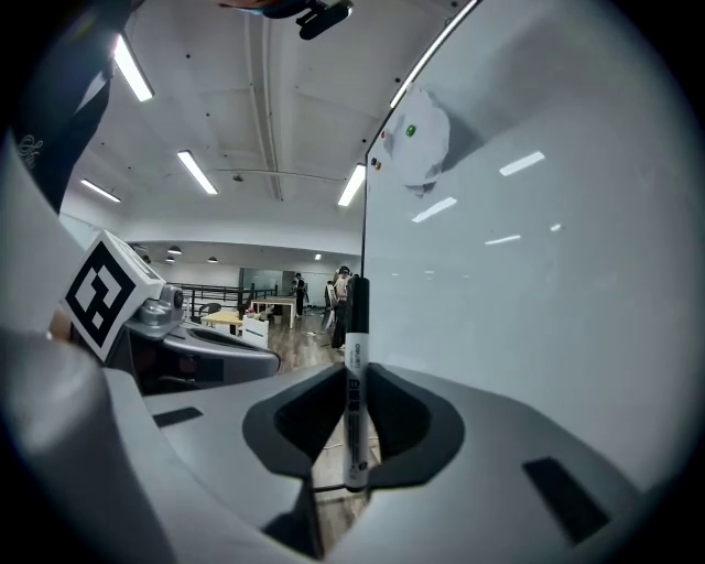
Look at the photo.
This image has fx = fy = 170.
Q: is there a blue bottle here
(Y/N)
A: N
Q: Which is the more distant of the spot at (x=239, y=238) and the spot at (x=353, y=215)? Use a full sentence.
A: Between the spot at (x=239, y=238) and the spot at (x=353, y=215), the one lying at greater depth is the spot at (x=353, y=215).
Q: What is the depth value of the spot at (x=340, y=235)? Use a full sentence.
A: Looking through the camera, the spot at (x=340, y=235) is about 13.6 ft away.
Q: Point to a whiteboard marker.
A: (x=356, y=321)
